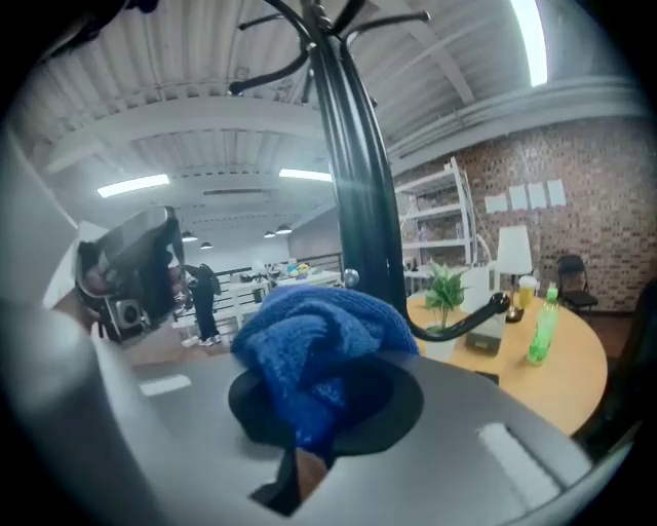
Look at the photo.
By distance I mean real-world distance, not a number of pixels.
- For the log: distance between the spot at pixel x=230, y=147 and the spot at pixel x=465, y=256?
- 4.14 meters
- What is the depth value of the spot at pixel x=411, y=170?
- 2.46 meters
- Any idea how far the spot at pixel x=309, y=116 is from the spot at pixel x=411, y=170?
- 1.98 meters
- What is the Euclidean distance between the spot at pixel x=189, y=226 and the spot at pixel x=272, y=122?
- 5.13 meters
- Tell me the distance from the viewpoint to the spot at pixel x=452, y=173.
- 1.48 meters
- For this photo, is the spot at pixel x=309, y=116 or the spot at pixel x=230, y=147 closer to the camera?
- The spot at pixel x=309, y=116
